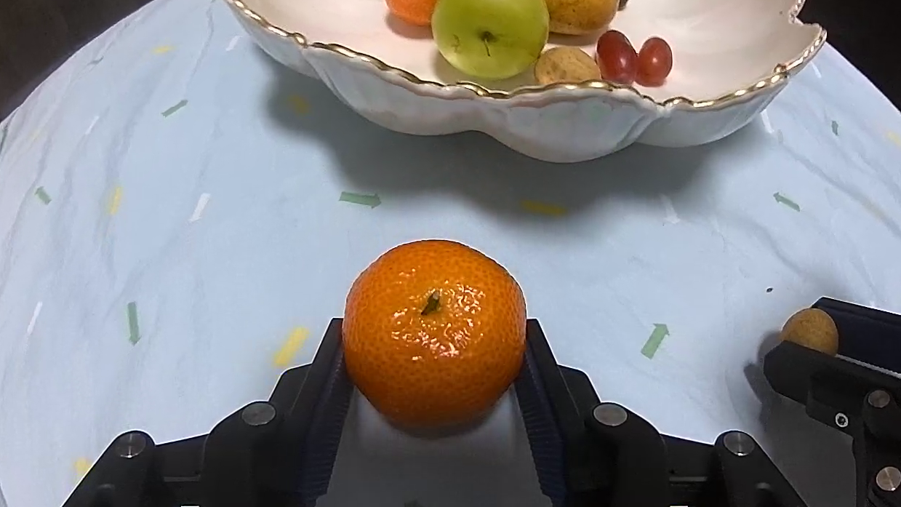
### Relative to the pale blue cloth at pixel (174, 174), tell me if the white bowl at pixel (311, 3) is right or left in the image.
right

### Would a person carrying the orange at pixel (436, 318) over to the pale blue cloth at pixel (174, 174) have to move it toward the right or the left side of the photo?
left

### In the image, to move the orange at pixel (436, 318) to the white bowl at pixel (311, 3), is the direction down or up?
up

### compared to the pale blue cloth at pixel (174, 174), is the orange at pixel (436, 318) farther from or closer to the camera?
closer

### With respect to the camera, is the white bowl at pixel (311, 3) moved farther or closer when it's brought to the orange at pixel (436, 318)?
closer

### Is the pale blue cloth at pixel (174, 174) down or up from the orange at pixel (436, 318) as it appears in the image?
up

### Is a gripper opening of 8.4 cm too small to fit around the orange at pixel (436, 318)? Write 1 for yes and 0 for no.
0

